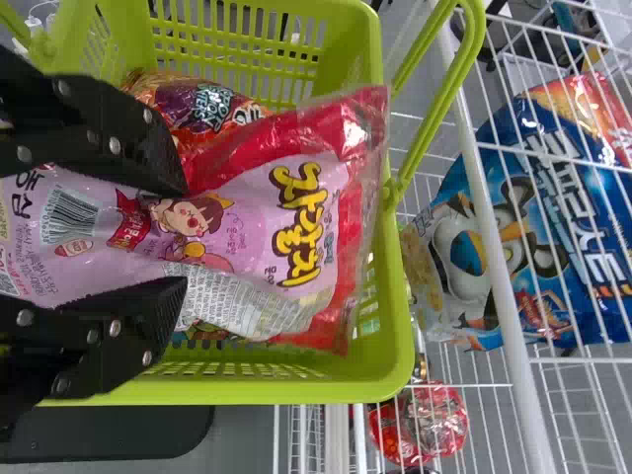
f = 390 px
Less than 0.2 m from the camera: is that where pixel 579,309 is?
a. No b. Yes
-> a
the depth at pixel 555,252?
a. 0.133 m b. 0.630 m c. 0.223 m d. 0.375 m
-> d
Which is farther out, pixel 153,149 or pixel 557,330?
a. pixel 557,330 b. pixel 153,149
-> a
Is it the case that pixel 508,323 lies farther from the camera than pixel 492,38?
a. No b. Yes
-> a
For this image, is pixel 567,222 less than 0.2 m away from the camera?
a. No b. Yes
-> a
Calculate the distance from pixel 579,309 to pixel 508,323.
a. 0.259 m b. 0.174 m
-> b
